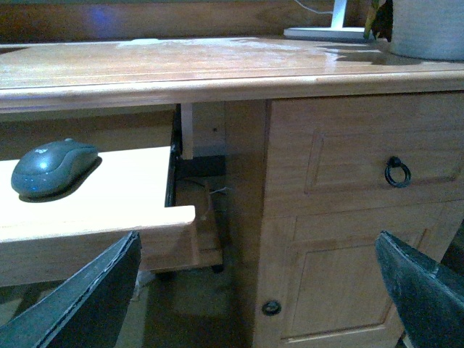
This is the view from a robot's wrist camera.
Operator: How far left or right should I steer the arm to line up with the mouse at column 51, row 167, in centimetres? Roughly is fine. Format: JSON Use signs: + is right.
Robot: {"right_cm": -17}
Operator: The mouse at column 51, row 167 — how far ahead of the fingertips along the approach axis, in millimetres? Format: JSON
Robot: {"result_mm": 155}
